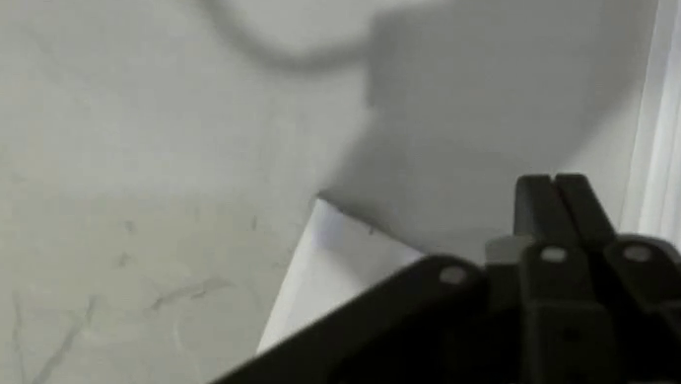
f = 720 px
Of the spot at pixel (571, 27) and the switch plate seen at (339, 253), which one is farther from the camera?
The spot at pixel (571, 27)
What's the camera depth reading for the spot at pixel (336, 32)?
28.2 centimetres
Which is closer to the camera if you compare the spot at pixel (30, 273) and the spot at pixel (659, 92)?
The spot at pixel (30, 273)
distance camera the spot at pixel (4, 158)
21.9 centimetres
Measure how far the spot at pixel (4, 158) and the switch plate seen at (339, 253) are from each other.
11.4 centimetres
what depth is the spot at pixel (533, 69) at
33.3 centimetres
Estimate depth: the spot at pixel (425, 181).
29.5 centimetres
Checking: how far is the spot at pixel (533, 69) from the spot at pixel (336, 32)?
10.6 centimetres
